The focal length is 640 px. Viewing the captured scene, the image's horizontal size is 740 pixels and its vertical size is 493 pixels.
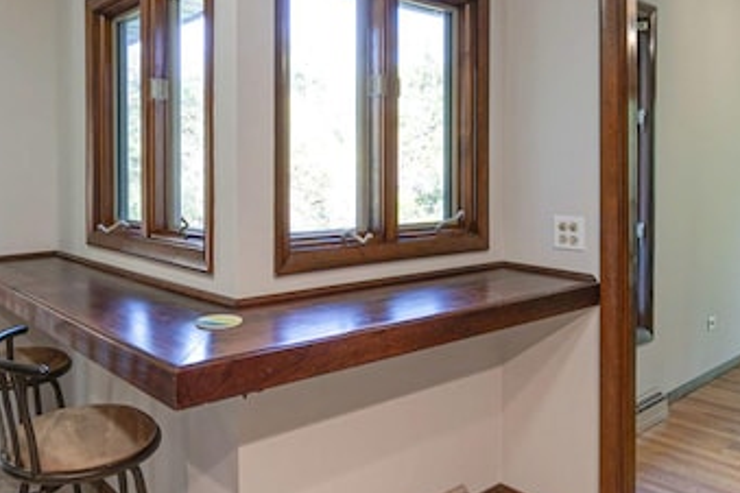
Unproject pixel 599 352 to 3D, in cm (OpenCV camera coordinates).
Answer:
(77, 35, 238)

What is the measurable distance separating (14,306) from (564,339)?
6.30 feet

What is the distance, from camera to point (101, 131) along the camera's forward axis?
2.53 meters

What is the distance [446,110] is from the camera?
253 centimetres

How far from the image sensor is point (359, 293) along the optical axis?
2.07 meters

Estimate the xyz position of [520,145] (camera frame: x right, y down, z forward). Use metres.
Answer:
(0.57, -0.40, 2.55)

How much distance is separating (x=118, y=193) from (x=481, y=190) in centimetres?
148

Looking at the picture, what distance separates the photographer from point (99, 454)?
164 cm

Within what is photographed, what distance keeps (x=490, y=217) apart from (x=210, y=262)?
1.18 m

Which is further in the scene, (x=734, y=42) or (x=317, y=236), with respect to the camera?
(x=734, y=42)

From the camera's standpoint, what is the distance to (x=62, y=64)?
9.05ft

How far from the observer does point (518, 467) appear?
8.71 ft

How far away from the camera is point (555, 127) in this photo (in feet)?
7.96

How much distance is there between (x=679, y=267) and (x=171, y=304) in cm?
302

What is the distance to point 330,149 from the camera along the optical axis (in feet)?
7.09

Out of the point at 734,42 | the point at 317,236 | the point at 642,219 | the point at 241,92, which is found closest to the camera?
the point at 241,92

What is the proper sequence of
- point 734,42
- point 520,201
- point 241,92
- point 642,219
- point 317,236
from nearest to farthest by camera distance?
point 241,92 → point 317,236 → point 520,201 → point 642,219 → point 734,42

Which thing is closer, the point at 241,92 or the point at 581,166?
the point at 241,92

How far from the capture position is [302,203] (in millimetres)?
2074

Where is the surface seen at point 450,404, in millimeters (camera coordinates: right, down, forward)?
(279, 563, 2466)

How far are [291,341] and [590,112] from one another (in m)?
1.43

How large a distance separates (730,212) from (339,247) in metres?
3.26

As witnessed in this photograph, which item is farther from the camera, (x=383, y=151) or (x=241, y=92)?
(x=383, y=151)
